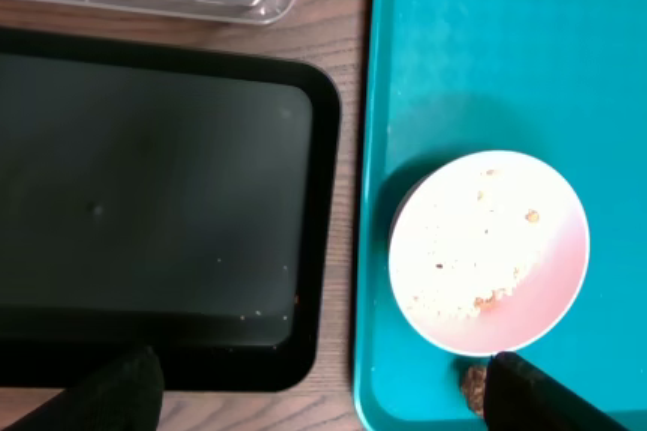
If a hook dragged the small brown food scrap seen at (472,379) horizontally until it reached the nearer side edge of the picture, would it move right or left? Answer: right
Suppose the image is mirrored across its vertical midline. Is the small brown food scrap seen at (472,379) then right or left of centre? Answer: left
